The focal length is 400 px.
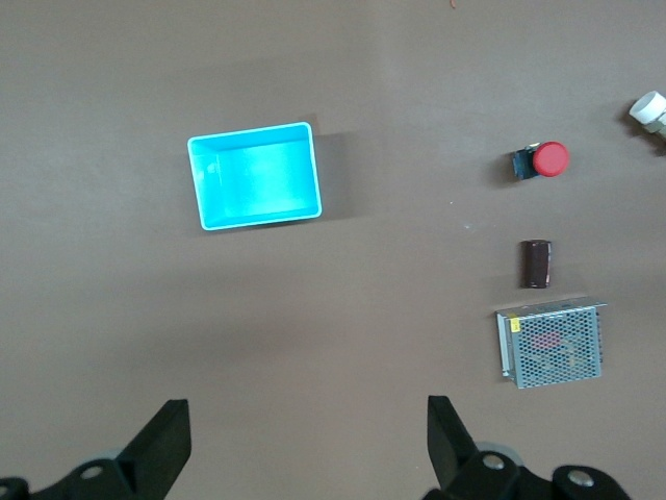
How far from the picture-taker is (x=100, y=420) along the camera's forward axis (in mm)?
599

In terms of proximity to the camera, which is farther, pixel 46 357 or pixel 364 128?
pixel 46 357

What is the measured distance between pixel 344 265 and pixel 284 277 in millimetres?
85

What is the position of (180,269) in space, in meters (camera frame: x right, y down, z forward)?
(-0.216, 0.020, 0.559)

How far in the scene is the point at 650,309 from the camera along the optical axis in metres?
0.55

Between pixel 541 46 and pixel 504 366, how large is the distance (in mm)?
422

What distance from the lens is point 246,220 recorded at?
50.5cm

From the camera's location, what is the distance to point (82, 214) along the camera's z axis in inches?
21.68

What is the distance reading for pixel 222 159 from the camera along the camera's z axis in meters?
0.53

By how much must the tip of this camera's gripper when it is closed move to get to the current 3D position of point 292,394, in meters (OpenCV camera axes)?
(-0.052, 0.140, 0.419)

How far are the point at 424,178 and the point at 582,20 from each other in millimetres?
269

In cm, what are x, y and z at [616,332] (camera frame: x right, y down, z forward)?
(38.9, 10.9, 55.5)

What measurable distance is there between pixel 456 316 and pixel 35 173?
608 millimetres

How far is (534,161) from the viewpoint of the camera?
1.489 feet

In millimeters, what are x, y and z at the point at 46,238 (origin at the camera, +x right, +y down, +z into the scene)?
(-404, -23, 557)

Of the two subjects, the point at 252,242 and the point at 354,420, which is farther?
the point at 354,420

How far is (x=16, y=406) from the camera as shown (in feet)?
1.97

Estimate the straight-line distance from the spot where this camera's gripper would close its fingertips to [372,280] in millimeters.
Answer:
395

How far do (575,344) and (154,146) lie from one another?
615 mm

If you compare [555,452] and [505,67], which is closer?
[505,67]

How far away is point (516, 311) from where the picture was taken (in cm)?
54.1

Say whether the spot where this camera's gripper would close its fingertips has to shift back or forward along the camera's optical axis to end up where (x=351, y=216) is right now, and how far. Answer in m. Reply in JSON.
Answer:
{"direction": "forward", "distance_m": 0.376}

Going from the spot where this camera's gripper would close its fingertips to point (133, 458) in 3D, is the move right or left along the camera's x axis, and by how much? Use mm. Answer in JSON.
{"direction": "left", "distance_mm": 47}

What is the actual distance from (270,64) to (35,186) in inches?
14.22

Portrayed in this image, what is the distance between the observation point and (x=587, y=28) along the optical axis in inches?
19.49
